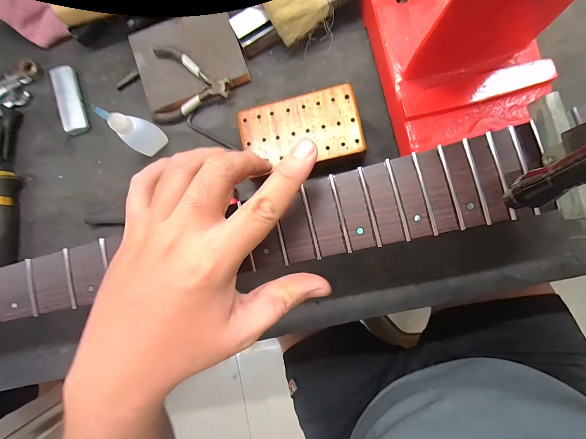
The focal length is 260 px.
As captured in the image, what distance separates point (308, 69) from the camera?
297mm

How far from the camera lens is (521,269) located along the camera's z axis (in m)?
0.26

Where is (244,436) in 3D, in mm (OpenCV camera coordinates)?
(-188, 842, 1023)

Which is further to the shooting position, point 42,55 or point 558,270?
point 42,55

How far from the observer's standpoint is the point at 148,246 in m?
0.15

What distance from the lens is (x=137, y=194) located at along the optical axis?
0.570ft

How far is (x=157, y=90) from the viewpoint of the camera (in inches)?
11.92

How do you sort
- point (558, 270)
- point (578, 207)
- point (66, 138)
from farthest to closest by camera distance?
1. point (66, 138)
2. point (558, 270)
3. point (578, 207)

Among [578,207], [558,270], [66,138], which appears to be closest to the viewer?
[578,207]

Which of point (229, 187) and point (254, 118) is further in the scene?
point (254, 118)

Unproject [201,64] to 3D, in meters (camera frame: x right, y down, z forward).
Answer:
(-0.102, -0.173, 0.295)

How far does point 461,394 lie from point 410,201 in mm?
260

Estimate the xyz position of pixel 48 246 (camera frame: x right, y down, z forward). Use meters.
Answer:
(-0.306, 0.034, 0.331)

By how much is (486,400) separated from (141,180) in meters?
0.39

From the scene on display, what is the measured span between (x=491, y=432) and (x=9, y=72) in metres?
0.67

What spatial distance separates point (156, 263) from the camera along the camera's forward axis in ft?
0.50

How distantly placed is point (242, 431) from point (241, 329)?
45.52 inches

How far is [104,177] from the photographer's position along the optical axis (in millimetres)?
316

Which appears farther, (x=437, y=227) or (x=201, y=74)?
(x=201, y=74)

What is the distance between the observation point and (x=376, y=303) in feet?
0.90

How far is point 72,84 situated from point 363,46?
1.149 ft

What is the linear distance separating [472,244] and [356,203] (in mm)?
157

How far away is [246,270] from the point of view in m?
0.20
